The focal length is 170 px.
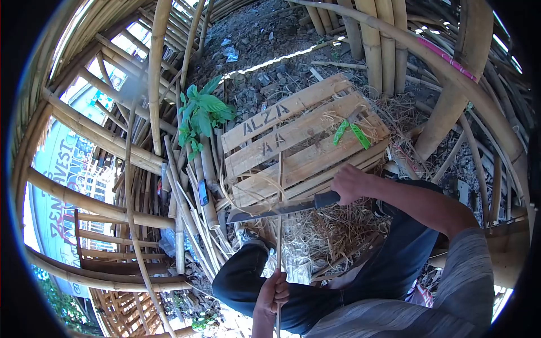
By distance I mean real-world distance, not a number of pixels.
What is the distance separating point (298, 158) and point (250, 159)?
0.185 m

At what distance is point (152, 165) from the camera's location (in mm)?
1209

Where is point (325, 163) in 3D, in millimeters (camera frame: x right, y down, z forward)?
(155, -7, 538)

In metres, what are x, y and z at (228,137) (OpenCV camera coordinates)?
(-0.205, -0.123, 0.716)

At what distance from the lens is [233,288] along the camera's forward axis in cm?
38.8

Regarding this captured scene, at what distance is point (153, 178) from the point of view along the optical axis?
1.411m

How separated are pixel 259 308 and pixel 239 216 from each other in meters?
0.286

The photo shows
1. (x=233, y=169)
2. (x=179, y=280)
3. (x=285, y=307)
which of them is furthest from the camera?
(x=179, y=280)

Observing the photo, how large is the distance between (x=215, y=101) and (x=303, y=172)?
2.717 ft

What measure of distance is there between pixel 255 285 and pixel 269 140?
50.1 centimetres

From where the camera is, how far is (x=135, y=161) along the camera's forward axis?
3.607ft

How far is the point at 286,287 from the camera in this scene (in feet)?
1.139

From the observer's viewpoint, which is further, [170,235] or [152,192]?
[152,192]

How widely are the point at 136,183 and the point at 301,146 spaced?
1.458m

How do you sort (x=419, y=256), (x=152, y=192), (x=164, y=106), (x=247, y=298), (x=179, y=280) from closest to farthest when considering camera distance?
(x=419, y=256)
(x=247, y=298)
(x=179, y=280)
(x=152, y=192)
(x=164, y=106)

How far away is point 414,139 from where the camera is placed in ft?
2.173

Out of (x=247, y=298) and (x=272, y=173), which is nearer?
(x=247, y=298)

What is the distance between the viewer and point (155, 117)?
0.840 metres

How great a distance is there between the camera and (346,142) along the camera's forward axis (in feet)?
1.726

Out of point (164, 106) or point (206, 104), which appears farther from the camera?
point (164, 106)

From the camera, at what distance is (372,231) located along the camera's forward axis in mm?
731

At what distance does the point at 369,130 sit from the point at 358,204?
0.413 metres

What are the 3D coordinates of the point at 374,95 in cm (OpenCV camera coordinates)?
(58.8, -42.8, 85.9)
